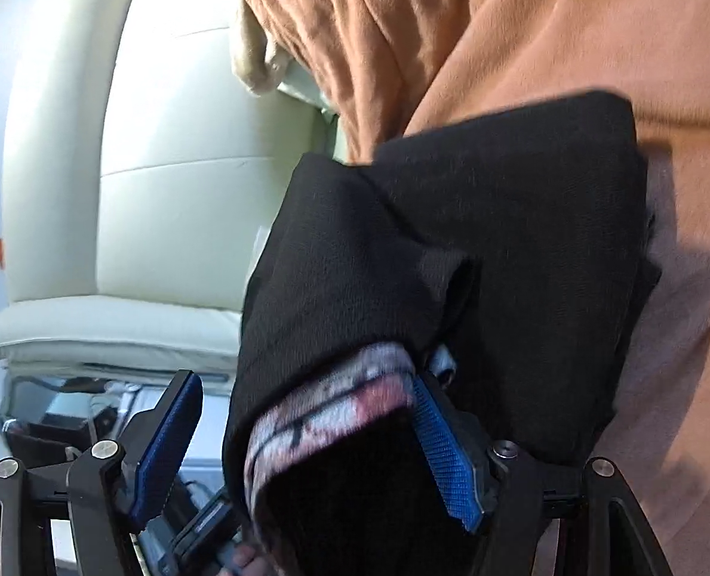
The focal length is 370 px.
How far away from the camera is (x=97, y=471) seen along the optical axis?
0.060 meters

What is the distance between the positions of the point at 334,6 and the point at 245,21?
7.01 inches

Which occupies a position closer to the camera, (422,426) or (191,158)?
(422,426)

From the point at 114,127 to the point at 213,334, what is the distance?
423 mm

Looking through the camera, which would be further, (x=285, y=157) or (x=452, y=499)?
(x=285, y=157)

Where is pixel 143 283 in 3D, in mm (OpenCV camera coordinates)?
(-378, -8, 601)

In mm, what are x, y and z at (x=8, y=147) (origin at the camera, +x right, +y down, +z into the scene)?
(-699, -296, 483)

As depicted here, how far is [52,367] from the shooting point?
1.702 feet

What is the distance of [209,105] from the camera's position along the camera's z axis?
0.537m

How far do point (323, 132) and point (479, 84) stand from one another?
432mm

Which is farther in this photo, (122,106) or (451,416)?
(122,106)

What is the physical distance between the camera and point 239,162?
567mm

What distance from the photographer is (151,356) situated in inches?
21.54

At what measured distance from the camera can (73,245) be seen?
0.563 metres

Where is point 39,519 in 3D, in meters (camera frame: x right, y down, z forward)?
(-0.067, 0.053, 0.048)

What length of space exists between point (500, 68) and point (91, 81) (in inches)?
27.73

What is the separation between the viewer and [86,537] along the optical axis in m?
0.043

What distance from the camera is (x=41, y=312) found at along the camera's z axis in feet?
1.670

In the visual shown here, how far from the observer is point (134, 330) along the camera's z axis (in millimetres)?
540

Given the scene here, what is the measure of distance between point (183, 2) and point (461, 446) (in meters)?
0.769

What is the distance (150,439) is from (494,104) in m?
0.219
